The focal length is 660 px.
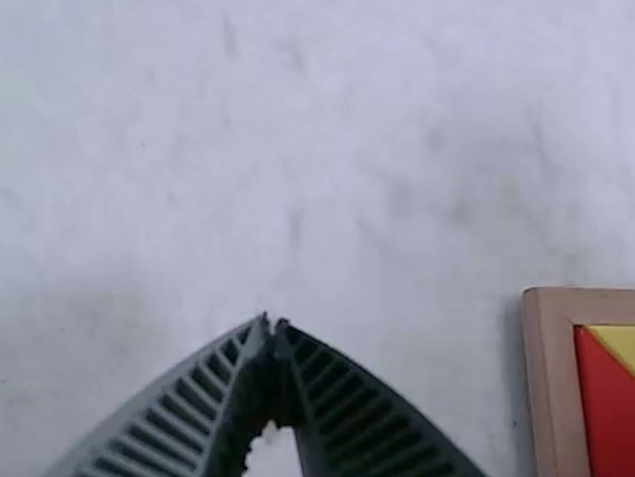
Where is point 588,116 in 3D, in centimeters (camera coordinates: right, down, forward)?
(7.3, -3.3, 18.2)

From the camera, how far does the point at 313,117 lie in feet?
0.540

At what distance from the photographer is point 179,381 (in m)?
0.107

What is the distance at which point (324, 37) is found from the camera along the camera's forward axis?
170 mm

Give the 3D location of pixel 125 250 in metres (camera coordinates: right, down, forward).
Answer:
(-0.043, 0.003, 0.147)

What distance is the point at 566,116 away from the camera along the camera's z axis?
18.0 centimetres

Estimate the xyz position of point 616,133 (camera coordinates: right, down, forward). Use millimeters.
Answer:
(81, -28, 182)

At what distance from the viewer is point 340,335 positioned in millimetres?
154

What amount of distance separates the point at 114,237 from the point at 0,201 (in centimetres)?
2.6

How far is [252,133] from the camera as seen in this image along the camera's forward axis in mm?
160

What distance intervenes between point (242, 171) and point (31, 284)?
53 mm

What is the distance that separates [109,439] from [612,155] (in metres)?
0.148

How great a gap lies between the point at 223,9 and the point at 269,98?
26 millimetres

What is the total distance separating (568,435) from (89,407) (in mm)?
104

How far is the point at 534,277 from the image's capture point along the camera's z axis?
168mm

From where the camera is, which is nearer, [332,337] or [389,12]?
[332,337]

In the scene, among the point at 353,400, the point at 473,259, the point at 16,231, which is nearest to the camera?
the point at 353,400

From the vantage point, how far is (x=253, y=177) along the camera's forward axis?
0.518 feet

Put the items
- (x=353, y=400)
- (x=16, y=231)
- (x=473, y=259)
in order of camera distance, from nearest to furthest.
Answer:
1. (x=353, y=400)
2. (x=16, y=231)
3. (x=473, y=259)

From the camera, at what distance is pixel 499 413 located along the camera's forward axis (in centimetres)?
15.9

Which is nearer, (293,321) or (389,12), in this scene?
(293,321)

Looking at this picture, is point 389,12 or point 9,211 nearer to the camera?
point 9,211

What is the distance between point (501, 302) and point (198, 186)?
0.078 metres
